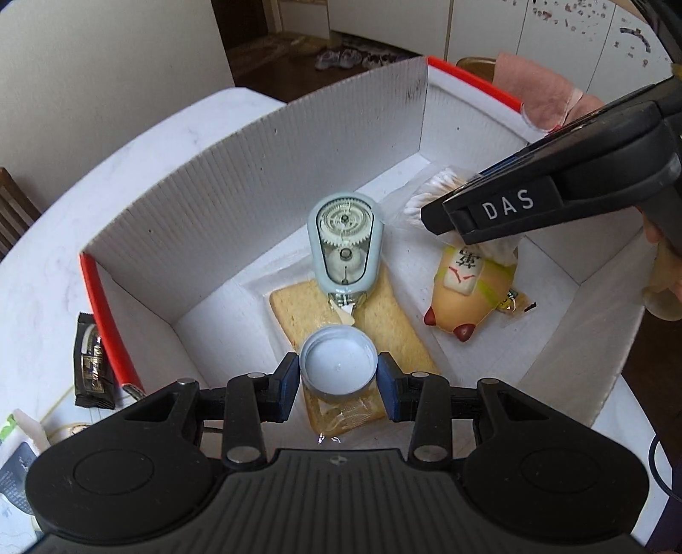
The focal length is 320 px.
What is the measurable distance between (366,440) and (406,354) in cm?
5.9

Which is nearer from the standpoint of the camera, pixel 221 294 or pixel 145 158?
pixel 221 294

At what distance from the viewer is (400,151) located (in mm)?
269

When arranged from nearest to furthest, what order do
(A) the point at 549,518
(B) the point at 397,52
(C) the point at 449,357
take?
(A) the point at 549,518
(C) the point at 449,357
(B) the point at 397,52

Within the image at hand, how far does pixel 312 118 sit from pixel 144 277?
146 millimetres

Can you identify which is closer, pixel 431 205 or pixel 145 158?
pixel 431 205

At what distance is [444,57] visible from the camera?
1.450 metres

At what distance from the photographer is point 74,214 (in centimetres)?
29.8

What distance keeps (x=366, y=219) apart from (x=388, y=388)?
122 millimetres

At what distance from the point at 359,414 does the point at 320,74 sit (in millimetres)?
2190

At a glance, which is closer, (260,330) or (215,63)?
(260,330)

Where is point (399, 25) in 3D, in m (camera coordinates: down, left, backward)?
(-1.591, -0.375, -1.458)

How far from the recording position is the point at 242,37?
2.097 meters

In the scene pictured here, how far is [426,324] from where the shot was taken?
0.209 meters

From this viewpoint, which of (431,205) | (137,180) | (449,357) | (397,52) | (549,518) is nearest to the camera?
(549,518)

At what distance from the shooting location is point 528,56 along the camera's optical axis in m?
1.058

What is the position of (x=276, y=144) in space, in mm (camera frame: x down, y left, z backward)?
(-85, 38, -179)

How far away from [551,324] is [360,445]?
0.165 m

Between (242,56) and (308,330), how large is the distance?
2743mm

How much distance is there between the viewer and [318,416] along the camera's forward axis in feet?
0.549

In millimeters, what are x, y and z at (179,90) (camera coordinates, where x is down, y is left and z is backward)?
(-694, 568, -885)

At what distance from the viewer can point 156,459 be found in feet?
0.171

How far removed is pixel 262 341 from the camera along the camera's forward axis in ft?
0.695
